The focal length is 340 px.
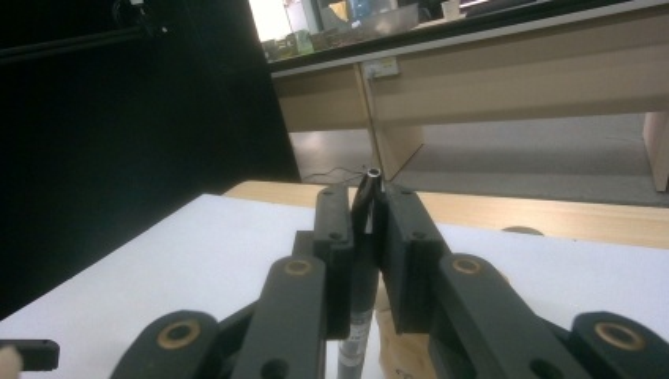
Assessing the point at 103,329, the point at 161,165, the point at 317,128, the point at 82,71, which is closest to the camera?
the point at 103,329

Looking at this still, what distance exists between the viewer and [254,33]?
134.1 centimetres

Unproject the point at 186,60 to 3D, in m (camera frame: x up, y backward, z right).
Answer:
(0.518, -1.374, -0.591)

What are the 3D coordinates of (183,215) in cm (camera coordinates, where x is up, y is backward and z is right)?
(-4.5, -59.6, -26.1)

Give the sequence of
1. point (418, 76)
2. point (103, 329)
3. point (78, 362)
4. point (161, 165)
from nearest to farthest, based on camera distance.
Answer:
point (78, 362) → point (103, 329) → point (161, 165) → point (418, 76)

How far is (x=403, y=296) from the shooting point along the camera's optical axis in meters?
0.08

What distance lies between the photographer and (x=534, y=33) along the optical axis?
1.27m

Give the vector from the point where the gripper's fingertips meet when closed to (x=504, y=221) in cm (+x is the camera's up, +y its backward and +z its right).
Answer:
(-3.1, -28.4, 18.8)

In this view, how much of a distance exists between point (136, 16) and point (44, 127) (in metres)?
0.50

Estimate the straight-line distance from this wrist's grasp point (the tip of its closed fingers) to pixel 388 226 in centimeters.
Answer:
2.3

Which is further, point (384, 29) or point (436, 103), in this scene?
point (384, 29)

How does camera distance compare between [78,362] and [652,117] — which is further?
[652,117]

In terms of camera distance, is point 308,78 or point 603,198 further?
point 308,78

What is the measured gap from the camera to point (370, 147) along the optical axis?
2486 millimetres

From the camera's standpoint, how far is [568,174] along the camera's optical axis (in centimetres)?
160.8

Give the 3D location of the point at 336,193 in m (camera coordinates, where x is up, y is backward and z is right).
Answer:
(-0.001, -0.103, 0.001)

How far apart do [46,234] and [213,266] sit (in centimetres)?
94.4

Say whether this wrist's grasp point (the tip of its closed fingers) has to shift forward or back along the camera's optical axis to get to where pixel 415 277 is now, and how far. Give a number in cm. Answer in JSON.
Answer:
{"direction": "back", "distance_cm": 3.6}

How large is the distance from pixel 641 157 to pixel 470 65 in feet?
3.12

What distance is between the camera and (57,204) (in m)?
1.06

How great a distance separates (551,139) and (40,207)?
2344mm

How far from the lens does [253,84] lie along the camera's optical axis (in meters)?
1.41

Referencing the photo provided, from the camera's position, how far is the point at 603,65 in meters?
1.24

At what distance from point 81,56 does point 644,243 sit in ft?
4.79

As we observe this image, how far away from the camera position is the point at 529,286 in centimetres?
28.2

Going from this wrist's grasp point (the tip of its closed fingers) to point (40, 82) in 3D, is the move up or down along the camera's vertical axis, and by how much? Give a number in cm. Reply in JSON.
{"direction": "up", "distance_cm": 33.1}

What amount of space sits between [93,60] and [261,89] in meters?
0.57
